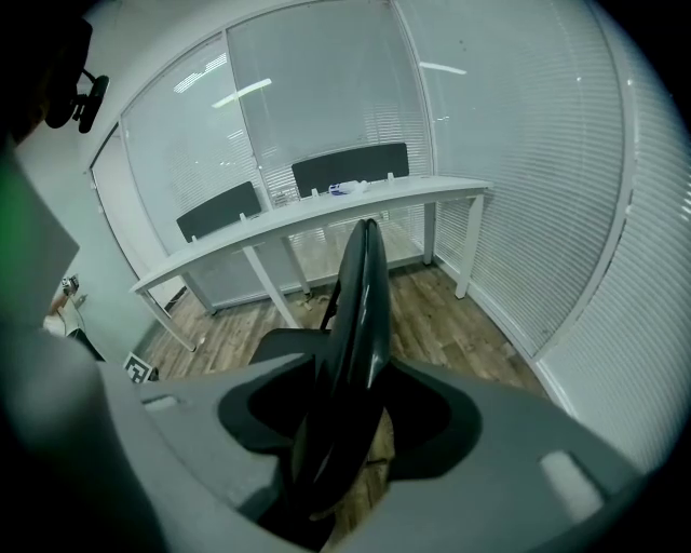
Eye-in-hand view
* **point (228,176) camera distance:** 35.5 in
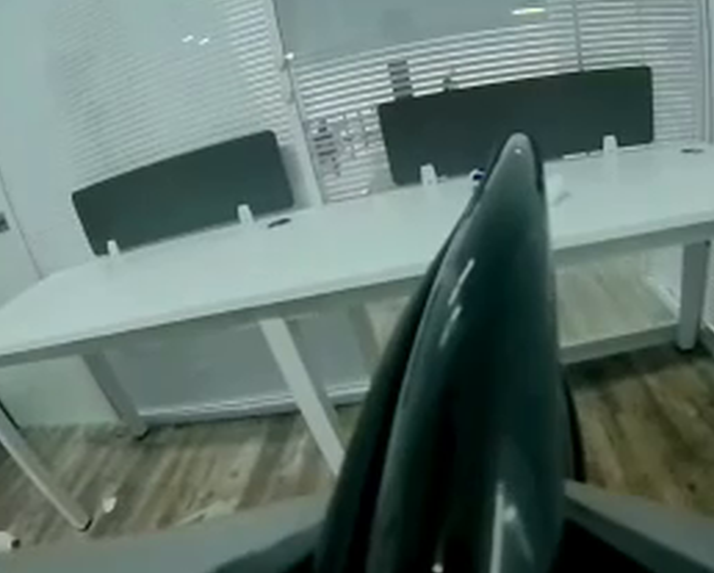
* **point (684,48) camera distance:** 34.1 in
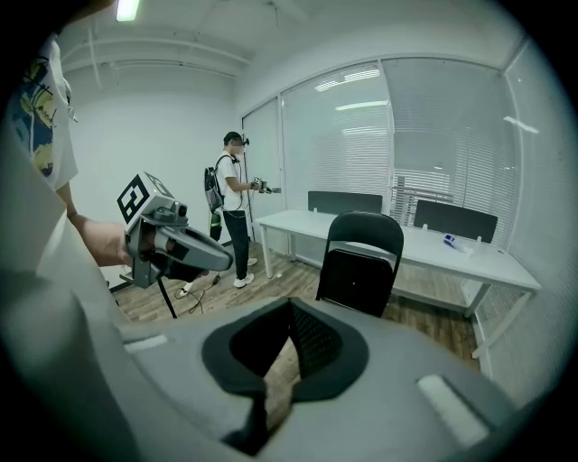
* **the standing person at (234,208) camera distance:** 48.9 in
